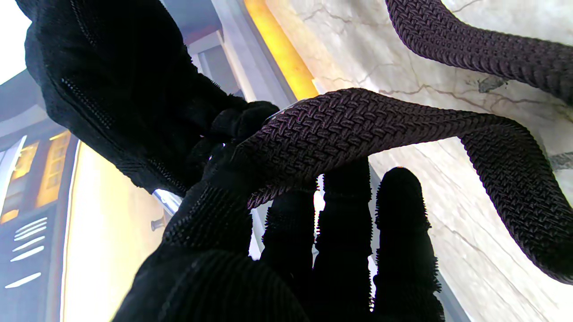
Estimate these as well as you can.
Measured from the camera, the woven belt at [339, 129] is 9.6cm away.
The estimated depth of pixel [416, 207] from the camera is 11.2cm.
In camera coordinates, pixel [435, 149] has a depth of 23.7cm.
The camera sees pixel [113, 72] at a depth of 11.5cm.
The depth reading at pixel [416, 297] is 9.7cm.
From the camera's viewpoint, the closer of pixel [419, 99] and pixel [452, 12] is pixel [452, 12].
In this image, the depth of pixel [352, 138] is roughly 9.6cm.
